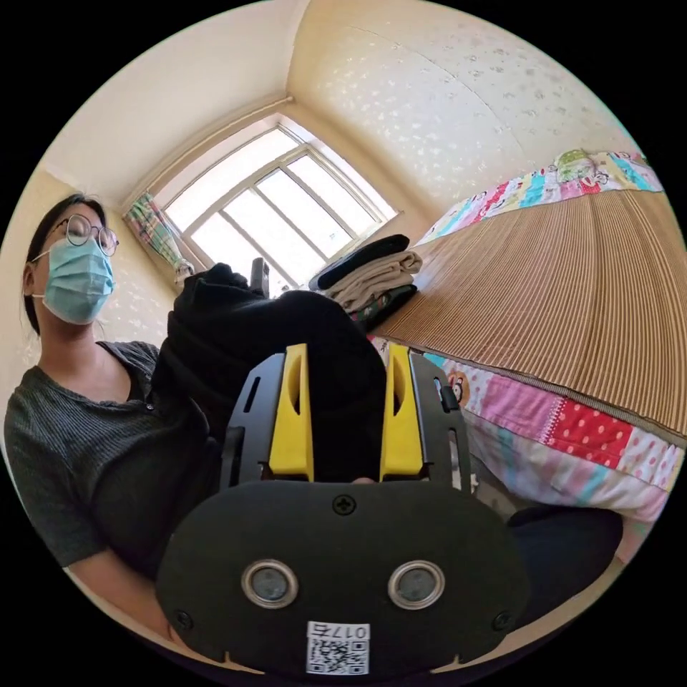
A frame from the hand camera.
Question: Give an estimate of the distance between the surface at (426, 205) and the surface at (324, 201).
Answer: about 110.6 cm

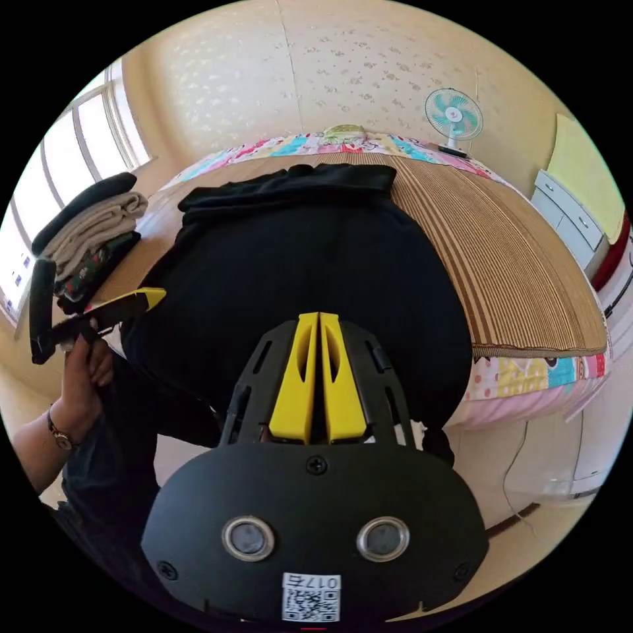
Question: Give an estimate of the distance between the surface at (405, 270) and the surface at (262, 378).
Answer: about 18.7 cm

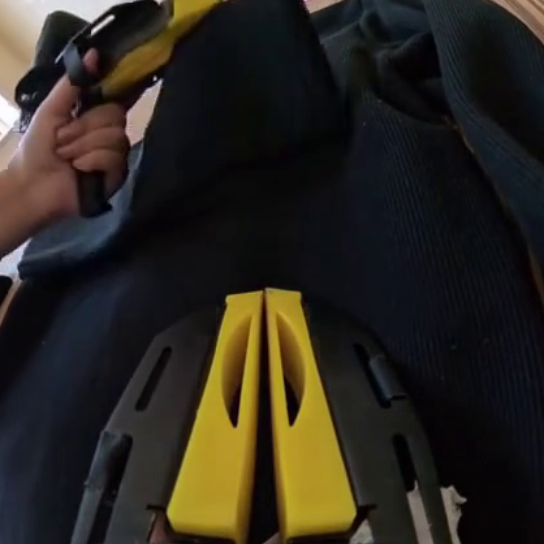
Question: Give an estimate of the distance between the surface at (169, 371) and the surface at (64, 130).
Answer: about 21.4 cm

